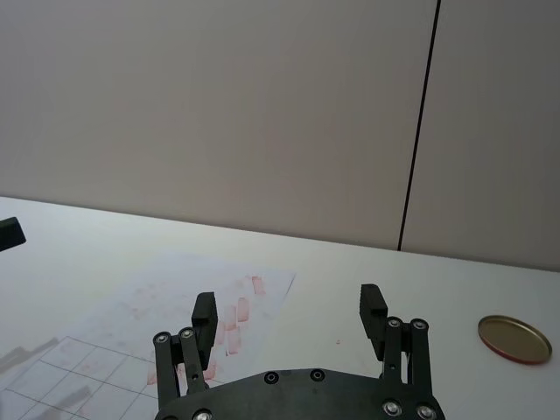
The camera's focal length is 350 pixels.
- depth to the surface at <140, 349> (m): 0.353
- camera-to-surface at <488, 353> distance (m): 0.341
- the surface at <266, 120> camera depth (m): 0.492
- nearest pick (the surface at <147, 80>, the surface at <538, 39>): surface at <538, 39>
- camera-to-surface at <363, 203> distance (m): 0.503
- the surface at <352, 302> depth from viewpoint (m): 0.411
